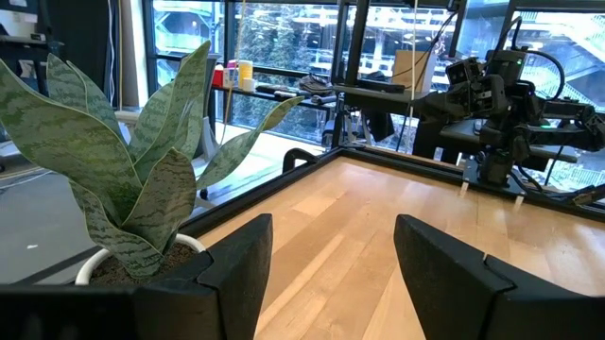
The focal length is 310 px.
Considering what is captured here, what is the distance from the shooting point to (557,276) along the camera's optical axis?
1.334 ft

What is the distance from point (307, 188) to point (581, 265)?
43.4 cm

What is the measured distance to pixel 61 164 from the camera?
164 mm

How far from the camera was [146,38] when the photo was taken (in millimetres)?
3680

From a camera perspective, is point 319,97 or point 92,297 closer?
point 92,297

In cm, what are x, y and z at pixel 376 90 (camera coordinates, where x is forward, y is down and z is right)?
(111.2, -30.2, 25.9)

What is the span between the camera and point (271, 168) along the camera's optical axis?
2794mm

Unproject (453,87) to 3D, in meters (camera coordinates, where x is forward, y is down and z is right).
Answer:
(0.604, -0.171, 0.293)

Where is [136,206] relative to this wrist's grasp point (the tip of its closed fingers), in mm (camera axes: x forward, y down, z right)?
(71, 1, -110)

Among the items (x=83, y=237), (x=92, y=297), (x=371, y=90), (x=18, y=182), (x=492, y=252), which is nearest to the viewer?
(x=92, y=297)

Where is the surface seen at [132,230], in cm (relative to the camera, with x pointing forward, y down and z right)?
(19.8, 3.7, -11.2)

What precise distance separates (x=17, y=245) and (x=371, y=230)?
187.5 cm

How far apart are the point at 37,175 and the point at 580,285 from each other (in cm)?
293.4

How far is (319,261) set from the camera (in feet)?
1.259

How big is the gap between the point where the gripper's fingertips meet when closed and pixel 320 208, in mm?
411

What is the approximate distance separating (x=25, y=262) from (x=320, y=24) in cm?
321.8

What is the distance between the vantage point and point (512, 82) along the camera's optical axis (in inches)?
22.88

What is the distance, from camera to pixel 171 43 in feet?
12.367

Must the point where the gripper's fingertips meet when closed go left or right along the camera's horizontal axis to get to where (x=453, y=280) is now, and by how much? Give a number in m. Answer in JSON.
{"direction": "right", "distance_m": 0.023}

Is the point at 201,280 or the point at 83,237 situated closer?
the point at 201,280

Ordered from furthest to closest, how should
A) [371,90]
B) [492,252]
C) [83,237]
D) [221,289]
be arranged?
1. [83,237]
2. [371,90]
3. [492,252]
4. [221,289]

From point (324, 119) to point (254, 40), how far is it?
1.276 m

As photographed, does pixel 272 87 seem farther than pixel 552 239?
Yes

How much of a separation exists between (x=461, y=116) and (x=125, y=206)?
55.6 centimetres

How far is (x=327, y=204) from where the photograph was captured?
0.533 m

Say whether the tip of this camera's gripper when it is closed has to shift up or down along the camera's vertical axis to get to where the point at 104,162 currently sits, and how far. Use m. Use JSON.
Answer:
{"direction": "up", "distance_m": 0.025}

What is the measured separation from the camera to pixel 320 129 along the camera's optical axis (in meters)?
3.481
